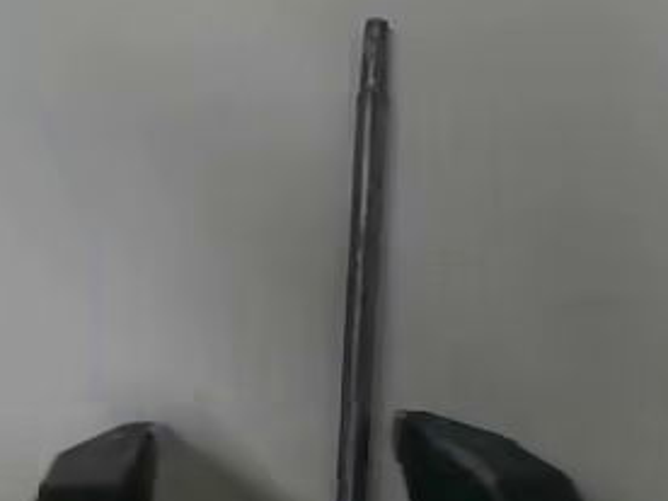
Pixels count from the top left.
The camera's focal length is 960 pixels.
the spot at [211, 456] camera distance - 108 millimetres.
3D dist the spot at [182, 248] to the spot at [458, 226] - 32 millimetres.
camera depth of the spot at [347, 448] - 110 millimetres.
